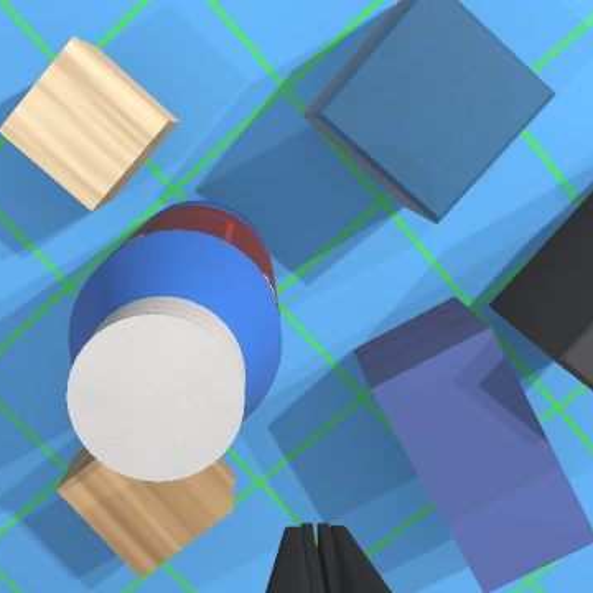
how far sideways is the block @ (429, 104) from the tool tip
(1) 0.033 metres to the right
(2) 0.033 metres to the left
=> 1
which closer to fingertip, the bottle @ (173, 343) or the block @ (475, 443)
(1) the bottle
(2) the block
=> 1
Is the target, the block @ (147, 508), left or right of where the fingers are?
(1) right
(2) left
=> 2
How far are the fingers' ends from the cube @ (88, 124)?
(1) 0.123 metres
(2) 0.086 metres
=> 1
